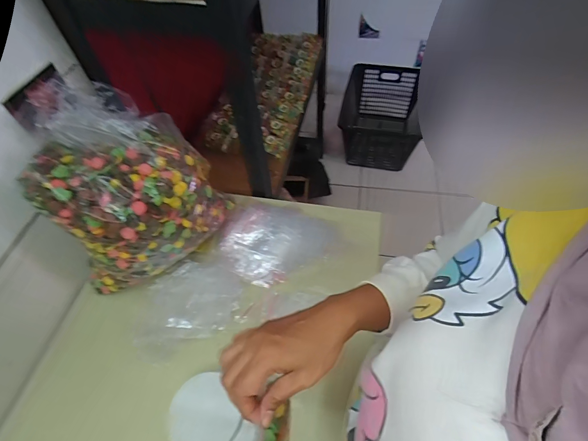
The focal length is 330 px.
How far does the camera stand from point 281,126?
39.19 inches

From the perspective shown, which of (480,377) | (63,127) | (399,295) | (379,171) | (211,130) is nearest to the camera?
(480,377)

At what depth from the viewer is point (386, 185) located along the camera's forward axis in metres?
1.729

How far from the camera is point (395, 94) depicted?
1.904m

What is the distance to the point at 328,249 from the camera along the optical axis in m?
0.685

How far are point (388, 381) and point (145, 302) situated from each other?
20.56 inches

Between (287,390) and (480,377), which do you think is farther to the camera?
(287,390)

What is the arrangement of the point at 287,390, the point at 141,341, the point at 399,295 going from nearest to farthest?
1. the point at 287,390
2. the point at 399,295
3. the point at 141,341

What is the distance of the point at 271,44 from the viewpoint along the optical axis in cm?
123.6

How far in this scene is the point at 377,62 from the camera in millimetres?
2031

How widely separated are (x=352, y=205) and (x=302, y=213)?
94.8 centimetres

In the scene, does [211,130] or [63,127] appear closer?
[63,127]

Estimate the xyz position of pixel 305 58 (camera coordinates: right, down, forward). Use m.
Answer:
(0.042, -0.586, 1.185)

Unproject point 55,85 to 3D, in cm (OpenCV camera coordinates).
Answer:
(-38.6, -21.9, 53.0)

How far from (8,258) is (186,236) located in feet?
0.923

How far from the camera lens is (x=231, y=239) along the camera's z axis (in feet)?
2.296

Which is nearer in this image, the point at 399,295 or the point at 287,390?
the point at 287,390

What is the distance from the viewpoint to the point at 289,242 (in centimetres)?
68.9

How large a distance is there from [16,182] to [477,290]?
0.623 metres

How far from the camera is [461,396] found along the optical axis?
202mm

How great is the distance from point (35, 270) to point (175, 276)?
0.230 metres

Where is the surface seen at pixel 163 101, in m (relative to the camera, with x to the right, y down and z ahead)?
(-0.369, -0.337, 0.925)

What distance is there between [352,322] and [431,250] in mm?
150
